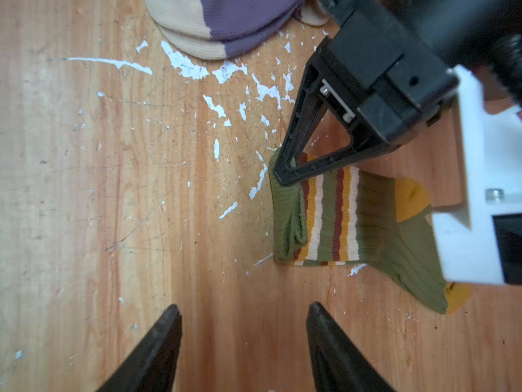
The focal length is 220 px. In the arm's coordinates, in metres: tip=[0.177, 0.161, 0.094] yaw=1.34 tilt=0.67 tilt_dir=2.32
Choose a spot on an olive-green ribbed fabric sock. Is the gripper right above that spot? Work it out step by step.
Olive-green ribbed fabric sock: pixel (339, 218)
Where the gripper would land: (200, 269)
Offset right in the picture ≈ 0.134 m
Offset up in the picture ≈ 0.033 m
Picture right, in the arm's axes = (cos(yaw), sin(yaw)) = (cos(1.34), sin(1.34)) = (0.229, 0.973)
Picture up, in the arm's axes = (-sin(yaw), cos(yaw)) = (-0.973, 0.229)
Move = offset right × picture right + offset up × picture up = 0.134 × (0.229, 0.973) + 0.033 × (-0.973, 0.229) = (-0.001, 0.138) m
Goal = tip + move = (0.177, 0.161) + (-0.001, 0.138) = (0.176, 0.299) m
Distance to move = √((-0.001)² + 0.138²) = 0.138 m
Lined up (within 0.02 m)? 0.138 ≥ 0.02, so no
